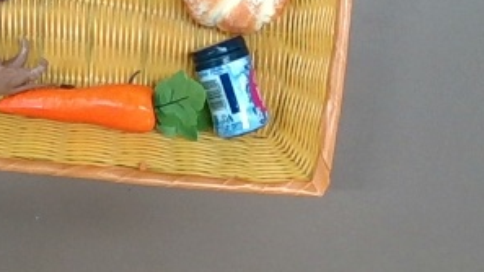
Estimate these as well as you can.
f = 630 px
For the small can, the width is 4.2 centimetres.
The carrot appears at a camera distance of 53.5 centimetres.
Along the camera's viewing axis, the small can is 51.8 centimetres out.
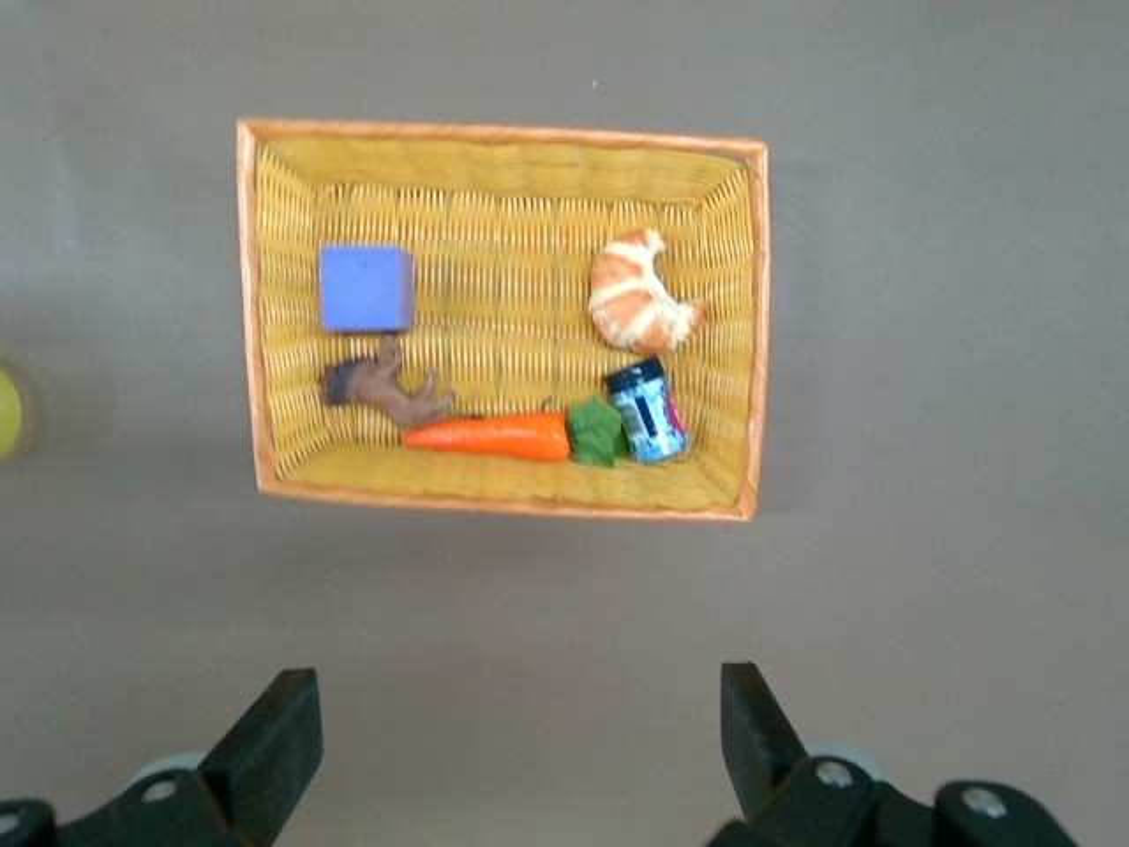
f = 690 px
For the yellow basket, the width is 39.5 centimetres.
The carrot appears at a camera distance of 55.4 centimetres.
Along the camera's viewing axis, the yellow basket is 56.3 centimetres out.
